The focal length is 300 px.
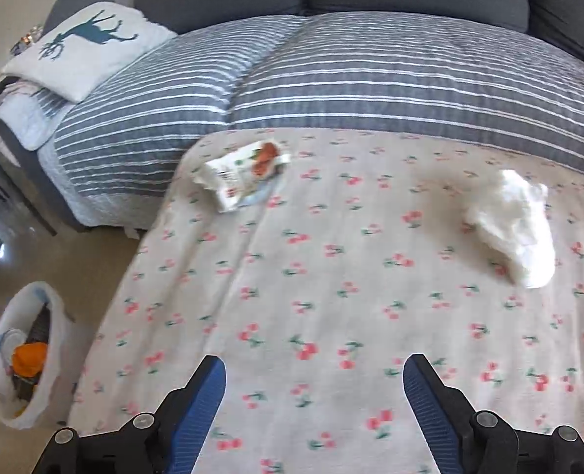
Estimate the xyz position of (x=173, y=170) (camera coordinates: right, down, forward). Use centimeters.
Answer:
(-18.4, -10.7, 44.3)

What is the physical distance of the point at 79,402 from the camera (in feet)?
0.591

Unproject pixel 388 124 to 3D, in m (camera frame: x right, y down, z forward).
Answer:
(0.102, -0.125, 0.306)

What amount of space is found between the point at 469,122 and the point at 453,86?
0.046 metres

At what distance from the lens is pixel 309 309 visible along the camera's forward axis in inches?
7.56

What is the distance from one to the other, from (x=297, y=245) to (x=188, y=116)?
271 millimetres

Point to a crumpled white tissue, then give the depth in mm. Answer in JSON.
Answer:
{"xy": [516, 230], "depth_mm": 165}

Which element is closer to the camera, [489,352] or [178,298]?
[489,352]

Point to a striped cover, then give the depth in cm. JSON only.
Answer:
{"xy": [363, 78], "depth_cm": 30.9}

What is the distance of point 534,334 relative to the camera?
5.77 inches

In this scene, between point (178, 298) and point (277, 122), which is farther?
point (277, 122)

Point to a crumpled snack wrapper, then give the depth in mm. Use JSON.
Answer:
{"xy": [245, 171], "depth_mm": 283}

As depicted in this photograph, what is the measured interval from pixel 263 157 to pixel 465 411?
264 millimetres

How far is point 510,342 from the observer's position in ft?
0.488

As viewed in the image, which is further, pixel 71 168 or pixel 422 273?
pixel 71 168

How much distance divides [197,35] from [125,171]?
0.419 m

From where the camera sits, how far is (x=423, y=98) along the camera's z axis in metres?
0.284

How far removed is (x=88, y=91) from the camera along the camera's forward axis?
505 millimetres

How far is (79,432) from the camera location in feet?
0.533

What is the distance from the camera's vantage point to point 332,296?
19.5 cm

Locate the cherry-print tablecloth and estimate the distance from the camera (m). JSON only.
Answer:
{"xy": [314, 280], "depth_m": 0.205}
